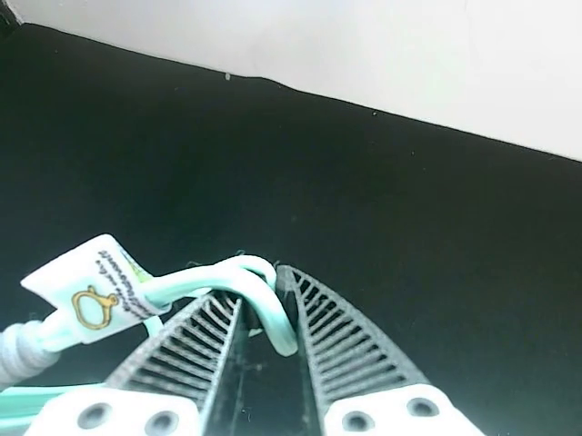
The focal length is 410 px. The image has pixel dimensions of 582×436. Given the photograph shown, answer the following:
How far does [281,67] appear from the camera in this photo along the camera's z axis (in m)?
0.496

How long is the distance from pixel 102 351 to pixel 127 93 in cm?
33.8

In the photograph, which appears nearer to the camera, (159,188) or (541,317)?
(541,317)

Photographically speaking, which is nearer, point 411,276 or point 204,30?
point 411,276

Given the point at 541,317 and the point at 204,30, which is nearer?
the point at 541,317

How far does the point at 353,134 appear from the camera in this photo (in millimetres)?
461

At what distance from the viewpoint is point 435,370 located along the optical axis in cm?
32.4

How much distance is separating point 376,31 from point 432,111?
0.358ft

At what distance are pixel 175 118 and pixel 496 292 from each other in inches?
15.92

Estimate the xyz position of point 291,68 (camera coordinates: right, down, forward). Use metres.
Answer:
(0.004, -0.171, 0.491)

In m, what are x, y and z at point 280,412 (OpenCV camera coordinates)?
(-0.006, 0.160, 0.331)

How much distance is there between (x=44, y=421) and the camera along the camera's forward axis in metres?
0.070

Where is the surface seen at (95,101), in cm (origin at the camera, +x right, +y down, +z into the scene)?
(-25.8, -15.0, 55.8)

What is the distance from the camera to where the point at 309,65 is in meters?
0.476

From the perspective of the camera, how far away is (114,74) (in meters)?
0.581

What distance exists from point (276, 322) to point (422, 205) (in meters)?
0.316

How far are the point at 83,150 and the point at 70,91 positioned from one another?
12.1 cm

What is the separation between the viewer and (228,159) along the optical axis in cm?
47.2

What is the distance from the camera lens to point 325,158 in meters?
0.450

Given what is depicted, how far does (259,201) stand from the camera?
0.434 m

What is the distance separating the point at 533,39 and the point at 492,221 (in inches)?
6.26
